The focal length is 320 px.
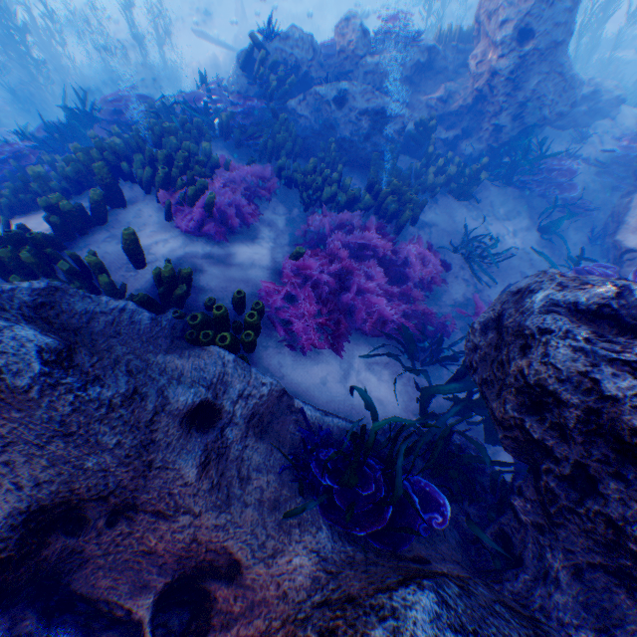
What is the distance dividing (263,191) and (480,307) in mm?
4779

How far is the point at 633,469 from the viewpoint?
6.49 ft

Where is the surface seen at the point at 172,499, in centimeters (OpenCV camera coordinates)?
(-117, 145, 256)

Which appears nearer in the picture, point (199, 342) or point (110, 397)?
point (110, 397)

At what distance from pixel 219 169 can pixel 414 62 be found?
21.5ft

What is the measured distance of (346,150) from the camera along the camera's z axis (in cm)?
768

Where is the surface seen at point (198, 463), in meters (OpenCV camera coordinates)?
(-1.03, 1.24, 2.74)

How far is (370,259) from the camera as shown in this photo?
553 centimetres

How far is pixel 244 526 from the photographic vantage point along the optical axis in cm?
271

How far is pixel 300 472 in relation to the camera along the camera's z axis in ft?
10.1

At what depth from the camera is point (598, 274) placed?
527cm

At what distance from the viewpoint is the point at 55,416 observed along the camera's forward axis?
2.22 metres

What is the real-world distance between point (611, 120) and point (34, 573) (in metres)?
14.9

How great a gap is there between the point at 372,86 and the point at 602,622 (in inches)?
422

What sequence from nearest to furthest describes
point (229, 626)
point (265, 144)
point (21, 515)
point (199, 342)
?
point (21, 515) < point (229, 626) < point (199, 342) < point (265, 144)

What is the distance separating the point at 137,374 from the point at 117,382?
200 mm

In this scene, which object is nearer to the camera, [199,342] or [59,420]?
[59,420]

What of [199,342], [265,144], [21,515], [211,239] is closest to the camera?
[21,515]

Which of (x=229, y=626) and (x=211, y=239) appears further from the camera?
(x=211, y=239)

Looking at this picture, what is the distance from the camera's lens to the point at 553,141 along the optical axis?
9438 mm

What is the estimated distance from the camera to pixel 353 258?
5766 millimetres

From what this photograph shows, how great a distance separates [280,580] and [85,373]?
2.13 metres

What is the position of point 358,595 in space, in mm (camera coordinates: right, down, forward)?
(253, 1740, 1999)
